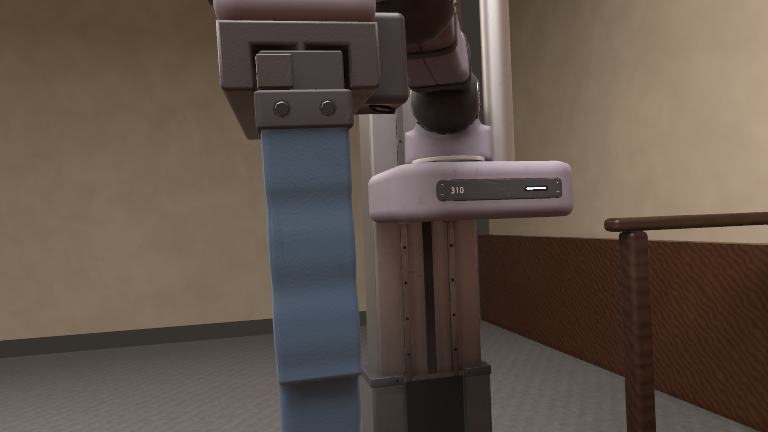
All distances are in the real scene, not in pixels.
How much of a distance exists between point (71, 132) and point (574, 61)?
4802 mm

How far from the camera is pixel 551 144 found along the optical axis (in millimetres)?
4241

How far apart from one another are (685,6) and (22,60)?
5.76 metres

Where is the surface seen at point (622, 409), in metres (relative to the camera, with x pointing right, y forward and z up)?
(1.234, 2.707, -1.001)

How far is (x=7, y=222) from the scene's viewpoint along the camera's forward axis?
5140mm

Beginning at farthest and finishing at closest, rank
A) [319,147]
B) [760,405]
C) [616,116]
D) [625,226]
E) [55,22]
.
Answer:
[55,22], [616,116], [760,405], [625,226], [319,147]

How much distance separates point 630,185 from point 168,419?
309.2cm

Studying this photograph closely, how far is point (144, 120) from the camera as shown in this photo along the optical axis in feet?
17.95

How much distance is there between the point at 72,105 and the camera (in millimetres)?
5304

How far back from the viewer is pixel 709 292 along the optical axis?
2.62 m

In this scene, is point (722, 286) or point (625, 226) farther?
point (722, 286)

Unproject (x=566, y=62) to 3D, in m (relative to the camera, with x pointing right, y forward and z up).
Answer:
(1.397, 4.007, 1.175)

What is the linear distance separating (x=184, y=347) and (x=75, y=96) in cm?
285.5

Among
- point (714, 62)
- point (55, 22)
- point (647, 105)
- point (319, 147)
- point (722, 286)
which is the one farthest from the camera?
point (55, 22)

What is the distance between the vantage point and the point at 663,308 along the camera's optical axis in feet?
9.55

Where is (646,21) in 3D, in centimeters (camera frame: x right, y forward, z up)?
(160.5, 320.1, 119.0)

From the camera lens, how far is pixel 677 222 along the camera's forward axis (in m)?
1.90

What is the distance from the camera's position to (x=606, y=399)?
9.387 ft

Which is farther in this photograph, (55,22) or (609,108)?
(55,22)

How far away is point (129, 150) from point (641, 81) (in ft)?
15.65

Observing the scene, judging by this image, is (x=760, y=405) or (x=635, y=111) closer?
(x=760, y=405)

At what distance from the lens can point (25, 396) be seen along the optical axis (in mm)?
3306

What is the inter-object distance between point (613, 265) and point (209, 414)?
8.400 feet
